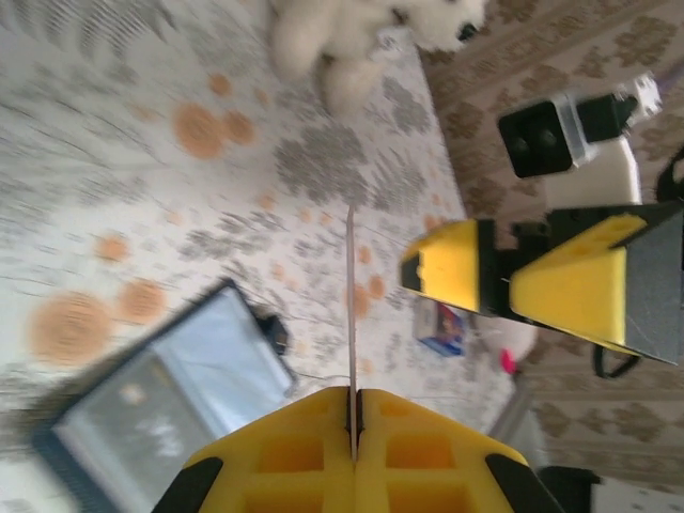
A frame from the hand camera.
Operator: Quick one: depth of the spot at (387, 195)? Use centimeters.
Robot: 52.6
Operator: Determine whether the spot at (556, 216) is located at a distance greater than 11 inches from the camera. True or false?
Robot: False
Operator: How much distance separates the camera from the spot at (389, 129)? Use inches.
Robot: 22.4
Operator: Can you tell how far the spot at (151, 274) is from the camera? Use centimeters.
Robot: 27.5
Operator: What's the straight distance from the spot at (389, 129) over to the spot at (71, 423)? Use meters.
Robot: 0.483
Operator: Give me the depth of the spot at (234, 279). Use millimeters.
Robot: 324
